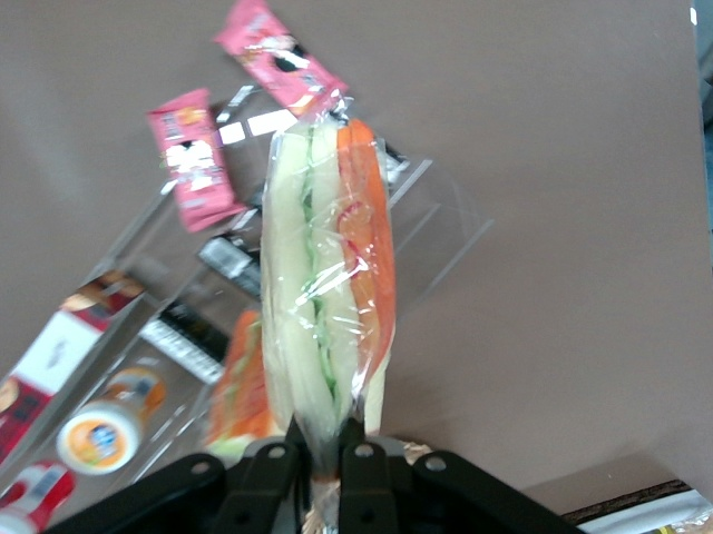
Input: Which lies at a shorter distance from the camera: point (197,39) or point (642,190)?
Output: point (197,39)
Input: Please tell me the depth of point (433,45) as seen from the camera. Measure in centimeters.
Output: 45.6
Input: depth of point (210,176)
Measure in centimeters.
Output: 39.9
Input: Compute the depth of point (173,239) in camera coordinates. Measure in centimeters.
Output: 47.3
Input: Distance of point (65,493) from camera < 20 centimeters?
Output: No.
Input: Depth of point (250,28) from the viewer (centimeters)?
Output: 37.7
